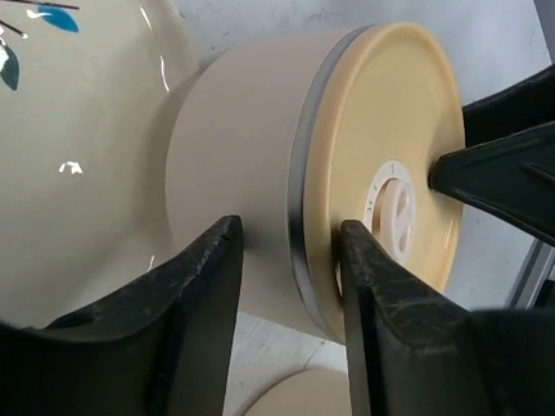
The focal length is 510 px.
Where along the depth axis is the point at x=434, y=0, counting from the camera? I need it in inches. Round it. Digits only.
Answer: 12
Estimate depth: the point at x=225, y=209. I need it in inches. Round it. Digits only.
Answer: 6
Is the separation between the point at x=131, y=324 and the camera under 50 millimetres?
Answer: Nope
